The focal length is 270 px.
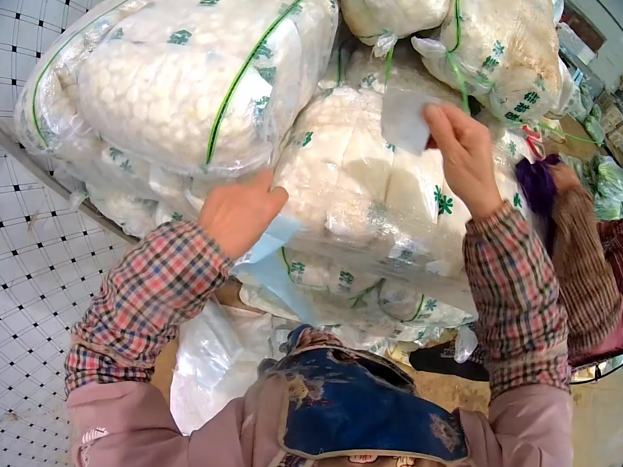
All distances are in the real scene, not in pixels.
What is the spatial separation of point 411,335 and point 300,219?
728mm

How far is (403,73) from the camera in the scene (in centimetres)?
45.2

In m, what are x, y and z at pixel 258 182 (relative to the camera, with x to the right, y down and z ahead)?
(-0.054, -0.053, 0.275)

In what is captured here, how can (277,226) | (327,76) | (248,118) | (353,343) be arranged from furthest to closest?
(353,343) → (327,76) → (277,226) → (248,118)

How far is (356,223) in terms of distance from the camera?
0.339 metres

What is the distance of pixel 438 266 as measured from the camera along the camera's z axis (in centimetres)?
34.6

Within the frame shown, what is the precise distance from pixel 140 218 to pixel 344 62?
589 mm

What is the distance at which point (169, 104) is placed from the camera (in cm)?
22.5

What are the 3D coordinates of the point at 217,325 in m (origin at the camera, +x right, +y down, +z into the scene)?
(-0.414, 0.402, 1.093)

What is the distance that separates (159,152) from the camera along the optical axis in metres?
0.265

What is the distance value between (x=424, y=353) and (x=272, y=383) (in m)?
0.913

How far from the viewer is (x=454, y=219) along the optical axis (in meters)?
0.341

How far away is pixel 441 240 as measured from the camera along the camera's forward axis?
337mm

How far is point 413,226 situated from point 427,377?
1141 mm

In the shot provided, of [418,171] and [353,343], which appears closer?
[418,171]

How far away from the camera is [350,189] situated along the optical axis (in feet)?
1.115

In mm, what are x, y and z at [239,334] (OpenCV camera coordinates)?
(-313, 436, 1081)

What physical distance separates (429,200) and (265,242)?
230 mm

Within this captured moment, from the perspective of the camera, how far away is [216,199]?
0.256 meters

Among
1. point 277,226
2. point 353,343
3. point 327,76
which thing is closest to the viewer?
point 277,226

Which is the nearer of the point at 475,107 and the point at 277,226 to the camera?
the point at 277,226

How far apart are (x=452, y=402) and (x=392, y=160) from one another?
56.68 inches
